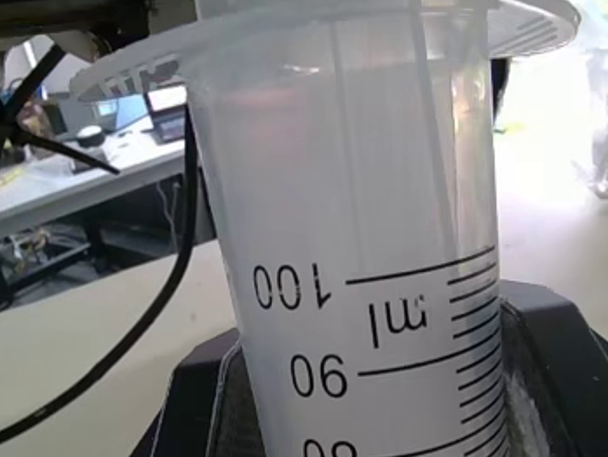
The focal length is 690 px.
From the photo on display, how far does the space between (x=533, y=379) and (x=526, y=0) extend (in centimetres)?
4.0

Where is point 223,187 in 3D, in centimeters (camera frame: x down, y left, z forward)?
(-0.4, 0.9, 7.7)

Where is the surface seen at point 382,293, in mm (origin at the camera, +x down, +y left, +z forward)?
(7, -8, 72)

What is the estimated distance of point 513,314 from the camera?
3.13 inches

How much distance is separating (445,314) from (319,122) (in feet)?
0.08

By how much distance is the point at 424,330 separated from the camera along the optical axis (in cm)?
7.3

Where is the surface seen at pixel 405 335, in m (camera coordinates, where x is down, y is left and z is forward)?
(0.011, -0.011, 0.073)

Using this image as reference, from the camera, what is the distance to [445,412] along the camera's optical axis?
2.97 inches

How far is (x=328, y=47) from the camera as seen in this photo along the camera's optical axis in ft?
0.23

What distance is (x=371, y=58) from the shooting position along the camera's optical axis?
7.0 cm

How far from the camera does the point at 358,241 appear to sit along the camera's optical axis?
71mm

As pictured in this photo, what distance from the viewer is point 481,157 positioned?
7.6cm

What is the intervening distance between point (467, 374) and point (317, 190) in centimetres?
2.7

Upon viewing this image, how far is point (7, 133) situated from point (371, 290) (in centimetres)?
21.9

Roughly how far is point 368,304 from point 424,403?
13mm

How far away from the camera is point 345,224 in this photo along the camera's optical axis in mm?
71

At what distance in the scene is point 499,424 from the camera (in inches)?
3.17
